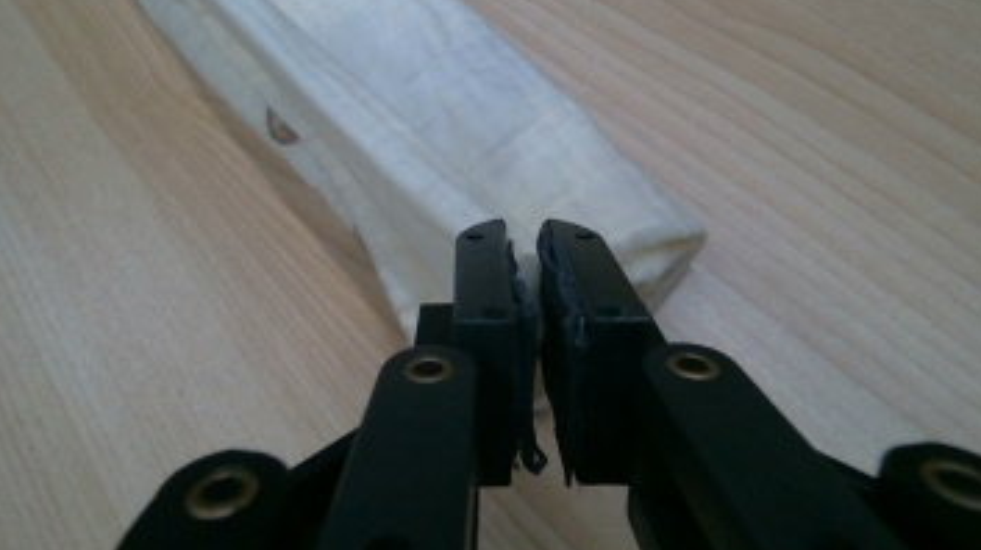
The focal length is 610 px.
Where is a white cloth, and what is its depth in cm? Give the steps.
Pixel: (309, 20)
Endpoints: (294, 165), (455, 0)
Apparent size = sqrt((455 - 294)^2 + (165 - 0)^2) = 231 px
Physical size ≈ 6.5 cm
Distance = focal length * physical size / apparent size = 610 * 6.5 / 231 = 17.2 cm
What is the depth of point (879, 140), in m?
0.154
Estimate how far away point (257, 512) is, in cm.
5.3
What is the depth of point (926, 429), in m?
0.121
